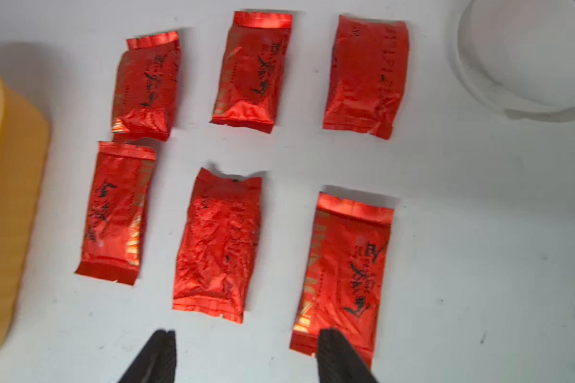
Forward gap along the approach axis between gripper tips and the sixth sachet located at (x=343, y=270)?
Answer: 112 millimeters or so.
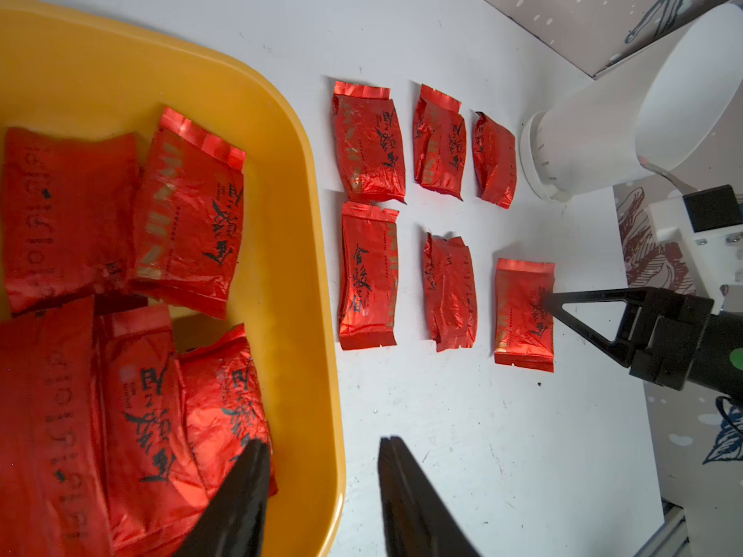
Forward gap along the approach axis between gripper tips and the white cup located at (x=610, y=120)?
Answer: 293 millimeters or so.
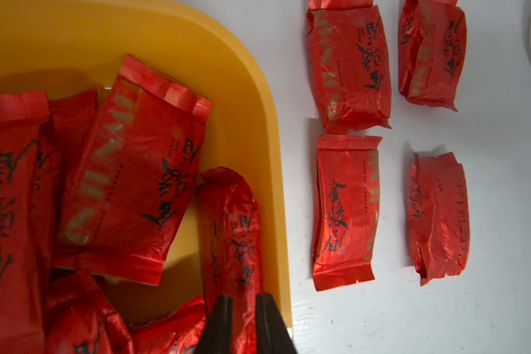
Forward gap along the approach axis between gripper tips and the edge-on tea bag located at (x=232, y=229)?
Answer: 22 millimeters or so.
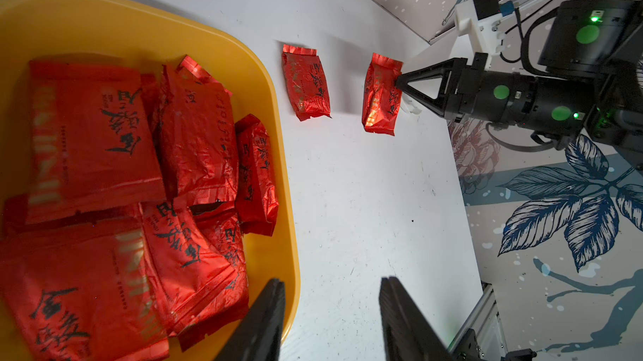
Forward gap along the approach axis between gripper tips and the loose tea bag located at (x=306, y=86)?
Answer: 256 millimeters or so.
